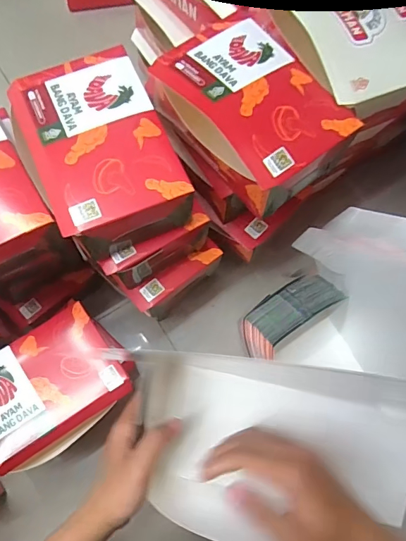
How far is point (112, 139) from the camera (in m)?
0.368
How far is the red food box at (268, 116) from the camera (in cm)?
39.5
